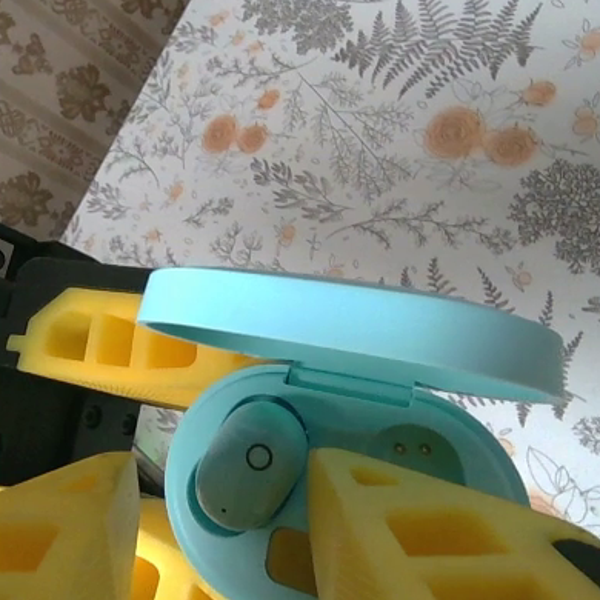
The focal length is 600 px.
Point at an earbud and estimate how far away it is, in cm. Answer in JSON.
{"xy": [253, 463], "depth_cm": 9.8}
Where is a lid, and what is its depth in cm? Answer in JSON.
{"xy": [400, 337], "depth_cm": 7.7}
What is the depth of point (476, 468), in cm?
9.5
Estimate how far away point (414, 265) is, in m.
0.402
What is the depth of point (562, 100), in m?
0.380
